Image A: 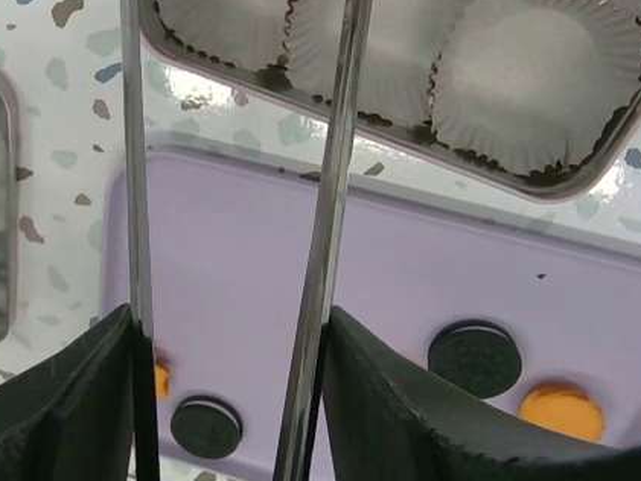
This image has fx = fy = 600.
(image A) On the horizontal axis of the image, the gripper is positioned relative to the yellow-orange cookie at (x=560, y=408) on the left.
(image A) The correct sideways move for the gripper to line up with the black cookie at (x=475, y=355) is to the right.
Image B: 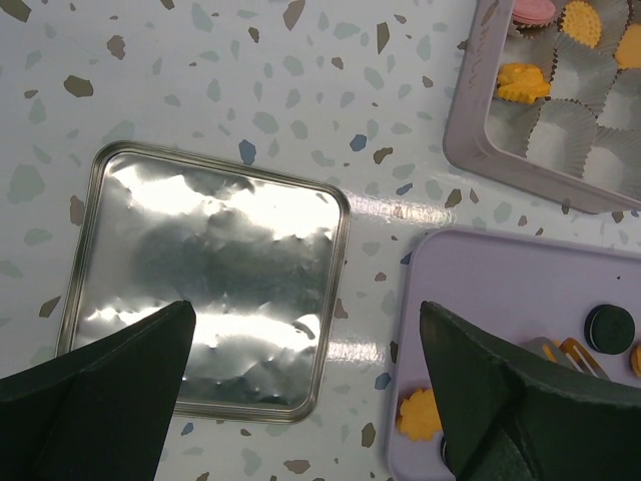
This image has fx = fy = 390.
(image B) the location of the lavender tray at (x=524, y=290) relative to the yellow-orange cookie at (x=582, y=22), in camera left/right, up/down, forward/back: 0.047 metres to the left, 0.236 metres down and 0.009 metres forward
